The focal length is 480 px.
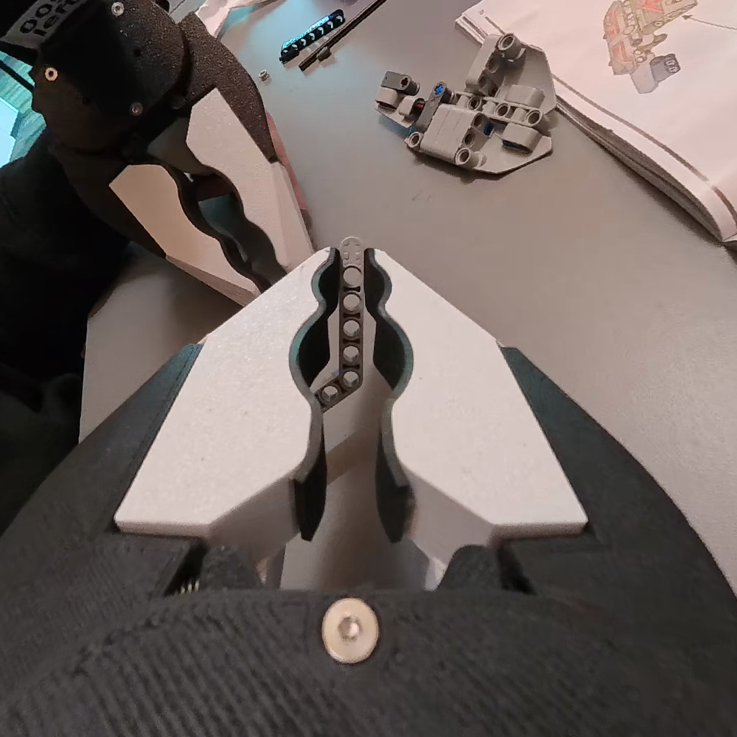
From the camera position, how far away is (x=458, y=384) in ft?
0.29

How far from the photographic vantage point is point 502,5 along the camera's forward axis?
0.23m

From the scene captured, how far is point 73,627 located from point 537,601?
51mm

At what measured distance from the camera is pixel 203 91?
18.4 centimetres

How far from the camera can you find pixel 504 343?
0.539 ft

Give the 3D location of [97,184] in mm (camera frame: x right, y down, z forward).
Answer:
(-120, -83, 196)

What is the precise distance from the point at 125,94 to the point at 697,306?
224mm

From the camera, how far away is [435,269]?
0.19m

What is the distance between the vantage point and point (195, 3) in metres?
0.52

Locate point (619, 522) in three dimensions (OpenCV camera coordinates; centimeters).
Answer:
(3.3, 1.9, 6.9)

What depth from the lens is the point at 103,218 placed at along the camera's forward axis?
0.20 meters

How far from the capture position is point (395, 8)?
0.28m

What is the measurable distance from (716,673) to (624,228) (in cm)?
13.7

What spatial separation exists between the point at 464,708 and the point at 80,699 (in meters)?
0.04

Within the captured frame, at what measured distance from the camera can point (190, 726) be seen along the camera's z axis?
0.05 meters

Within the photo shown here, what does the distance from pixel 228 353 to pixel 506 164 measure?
0.15 meters

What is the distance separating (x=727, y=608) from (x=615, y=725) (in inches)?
0.91

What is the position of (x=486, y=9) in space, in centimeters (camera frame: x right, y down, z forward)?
(6.3, -19.4, 23.1)
